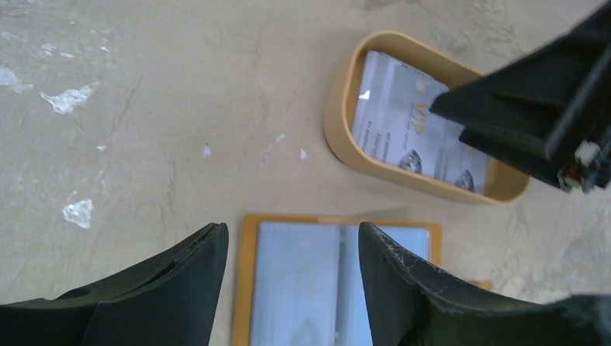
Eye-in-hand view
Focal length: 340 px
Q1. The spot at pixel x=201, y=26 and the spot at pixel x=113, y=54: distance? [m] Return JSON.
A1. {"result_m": 0.061}

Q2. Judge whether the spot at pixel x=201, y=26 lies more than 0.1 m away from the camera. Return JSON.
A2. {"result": true}

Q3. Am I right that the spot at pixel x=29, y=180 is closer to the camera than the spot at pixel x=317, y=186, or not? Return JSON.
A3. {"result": true}

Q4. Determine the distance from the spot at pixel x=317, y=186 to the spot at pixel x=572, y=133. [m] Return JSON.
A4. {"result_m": 0.162}

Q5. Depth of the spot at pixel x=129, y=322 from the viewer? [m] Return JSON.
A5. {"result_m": 0.067}

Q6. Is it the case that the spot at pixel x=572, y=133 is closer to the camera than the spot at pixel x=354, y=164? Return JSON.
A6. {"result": true}

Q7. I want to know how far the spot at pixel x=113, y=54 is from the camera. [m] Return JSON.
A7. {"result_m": 0.216}

